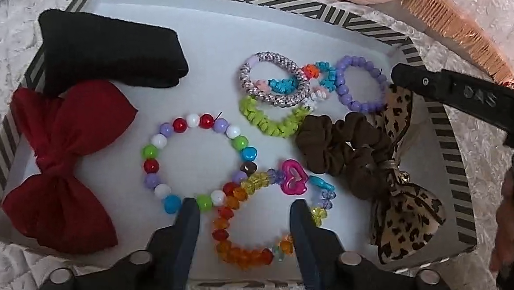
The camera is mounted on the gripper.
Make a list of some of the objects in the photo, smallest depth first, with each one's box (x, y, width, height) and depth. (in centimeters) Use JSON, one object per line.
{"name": "red fabric bow", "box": [2, 80, 135, 174], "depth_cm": 11.6}
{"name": "black folded cloth", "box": [39, 9, 149, 87], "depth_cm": 13.7}
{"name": "multicolored beaded bracelet", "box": [212, 169, 124, 101], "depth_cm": 14.2}
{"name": "leopard print bow", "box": [295, 86, 150, 178], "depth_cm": 14.5}
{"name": "multicolored beaded bracelet", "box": [142, 114, 115, 100], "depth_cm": 14.8}
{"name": "brown scrunchie", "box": [295, 112, 98, 88], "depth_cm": 17.6}
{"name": "multicolored beaded bracelet", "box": [239, 96, 72, 42], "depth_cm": 18.9}
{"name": "multicolored beaded bracelet", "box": [239, 52, 71, 56], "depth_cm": 20.8}
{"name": "purple beaded bracelet", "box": [335, 56, 52, 58], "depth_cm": 21.7}
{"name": "multicolored beaded bracelet", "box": [267, 62, 69, 32], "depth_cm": 22.2}

